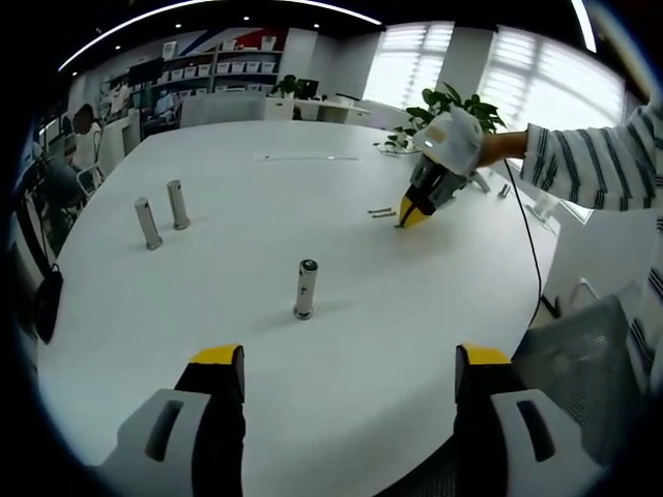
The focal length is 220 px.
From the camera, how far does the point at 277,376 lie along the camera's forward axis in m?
0.148

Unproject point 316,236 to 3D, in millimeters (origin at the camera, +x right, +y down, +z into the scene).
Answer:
(-38, -22, 287)

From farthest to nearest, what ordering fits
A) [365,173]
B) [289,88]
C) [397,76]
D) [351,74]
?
[351,74], [397,76], [289,88], [365,173]

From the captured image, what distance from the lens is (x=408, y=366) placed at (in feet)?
0.582

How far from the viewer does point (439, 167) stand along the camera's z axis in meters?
0.277

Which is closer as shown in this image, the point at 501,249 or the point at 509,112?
the point at 501,249

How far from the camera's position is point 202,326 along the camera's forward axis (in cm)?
15.9

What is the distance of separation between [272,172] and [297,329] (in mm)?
342

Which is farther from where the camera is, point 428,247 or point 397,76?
point 397,76

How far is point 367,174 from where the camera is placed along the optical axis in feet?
1.654

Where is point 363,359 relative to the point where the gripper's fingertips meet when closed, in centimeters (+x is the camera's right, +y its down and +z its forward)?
(1.2, 3.4, 6.0)

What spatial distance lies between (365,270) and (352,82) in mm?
4735

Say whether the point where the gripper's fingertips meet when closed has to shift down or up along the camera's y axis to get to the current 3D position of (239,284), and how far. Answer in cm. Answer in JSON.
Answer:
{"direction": "up", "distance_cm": 2.7}

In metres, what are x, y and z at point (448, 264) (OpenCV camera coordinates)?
(0.155, 0.017, 0.306)

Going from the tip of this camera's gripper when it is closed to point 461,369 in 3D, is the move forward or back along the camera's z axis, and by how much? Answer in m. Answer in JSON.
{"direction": "back", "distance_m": 0.028}

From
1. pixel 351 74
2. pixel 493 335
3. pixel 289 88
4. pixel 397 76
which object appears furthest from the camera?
pixel 351 74

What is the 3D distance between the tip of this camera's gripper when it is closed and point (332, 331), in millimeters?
77

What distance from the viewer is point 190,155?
0.426 m

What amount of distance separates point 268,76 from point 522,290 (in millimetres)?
5195

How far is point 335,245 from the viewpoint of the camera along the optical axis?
28.1cm

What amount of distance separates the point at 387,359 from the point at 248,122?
3.390ft

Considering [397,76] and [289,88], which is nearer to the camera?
[289,88]

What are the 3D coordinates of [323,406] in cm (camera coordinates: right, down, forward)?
(-1.6, 11.7, 13.8)

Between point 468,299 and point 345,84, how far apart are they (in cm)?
497.7

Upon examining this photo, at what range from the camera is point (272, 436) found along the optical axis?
0.110m

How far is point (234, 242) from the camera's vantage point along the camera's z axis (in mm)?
244

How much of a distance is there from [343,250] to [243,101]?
1.009 metres
